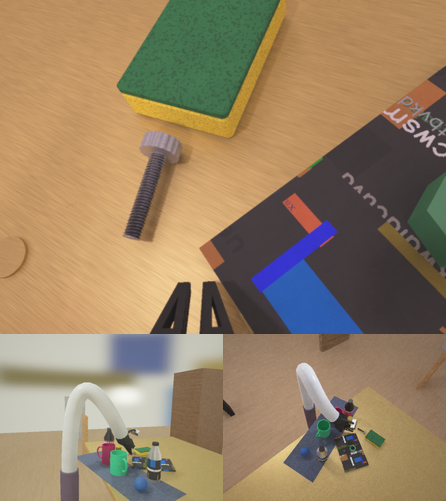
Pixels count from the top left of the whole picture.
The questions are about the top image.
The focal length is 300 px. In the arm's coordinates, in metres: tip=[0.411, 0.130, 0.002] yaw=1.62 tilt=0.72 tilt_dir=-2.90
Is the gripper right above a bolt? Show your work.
Bolt: pixel (159, 154)
Where the gripper would land, going straight down: (210, 289)
Offset right in the image ≈ -0.026 m
Offset up in the image ≈ 0.072 m
Image right, in the arm's axes = (cos(yaw), sin(yaw)) = (cos(1.62), sin(1.62)) = (-0.049, 0.999)
Image up, in the arm's axes = (-sin(yaw), cos(yaw)) = (-0.999, -0.049)
Move = offset right × image right + offset up × image up = -0.026 × (-0.049, 0.999) + 0.072 × (-0.999, -0.049) = (-0.071, -0.030) m
Target = tip + move = (0.411, 0.130) + (-0.071, -0.030) = (0.340, 0.100) m
Distance to move = √((-0.071)² + (-0.030)²) = 0.077 m
Lined up (within 0.02 m)? 0.077 ≥ 0.02, so no
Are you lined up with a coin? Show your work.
Coin: pixel (12, 255)
Where the gripper would land, going straight down: (210, 289)
Offset right in the image ≈ -0.119 m
Offset up in the image ≈ 0.022 m
Image right, in the arm's axes = (cos(yaw), sin(yaw)) = (cos(1.62), sin(1.62)) = (-0.049, 0.999)
Image up, in the arm's axes = (-sin(yaw), cos(yaw)) = (-0.999, -0.049)
Move = offset right × image right + offset up × image up = -0.119 × (-0.049, 0.999) + 0.022 × (-0.999, -0.049) = (-0.016, -0.120) m
Target = tip + move = (0.411, 0.130) + (-0.016, -0.120) = (0.395, 0.010) m
Distance to move = √((-0.016)² + (-0.120)²) = 0.121 m
Lined up (within 0.02 m)? 0.121 ≥ 0.02, so no
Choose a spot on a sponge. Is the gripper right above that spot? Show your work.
Sponge: pixel (202, 62)
Where the gripper would land, going straight down: (210, 289)
Offset right in the image ≈ 0.001 m
Offset up in the image ≈ 0.125 m
Image right, in the arm's axes = (cos(yaw), sin(yaw)) = (cos(1.62), sin(1.62)) = (-0.049, 0.999)
Image up, in the arm's axes = (-sin(yaw), cos(yaw)) = (-0.999, -0.049)
Move = offset right × image right + offset up × image up = 0.001 × (-0.049, 0.999) + 0.125 × (-0.999, -0.049) = (-0.125, -0.005) m
Target = tip + move = (0.411, 0.130) + (-0.125, -0.005) = (0.286, 0.125) m
Distance to move = √((-0.125)² + (-0.005)²) = 0.125 m
Lined up (within 0.02 m)? 0.125 ≥ 0.02, so no
